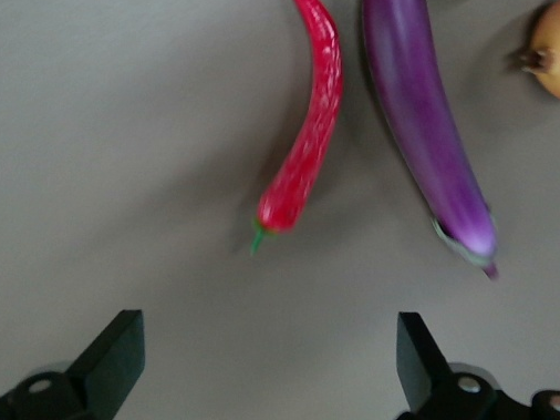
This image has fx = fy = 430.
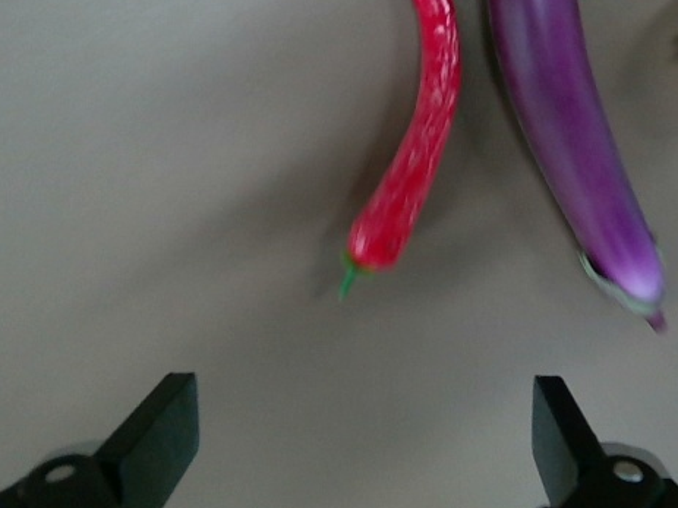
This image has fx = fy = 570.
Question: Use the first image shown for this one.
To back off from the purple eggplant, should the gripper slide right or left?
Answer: left

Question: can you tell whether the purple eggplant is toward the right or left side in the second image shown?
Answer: right

